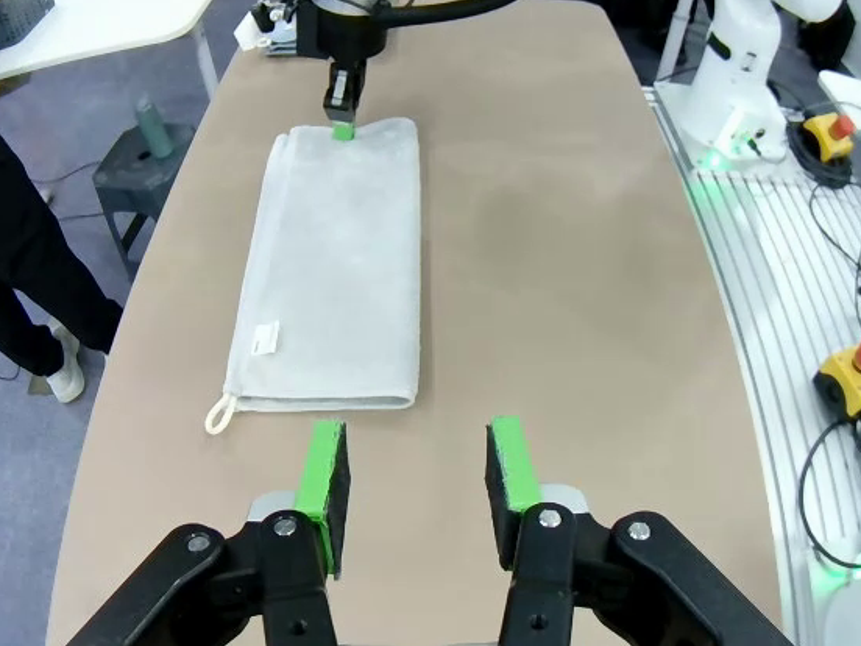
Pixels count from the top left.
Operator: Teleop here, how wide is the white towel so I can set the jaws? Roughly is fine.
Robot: 7 inches.
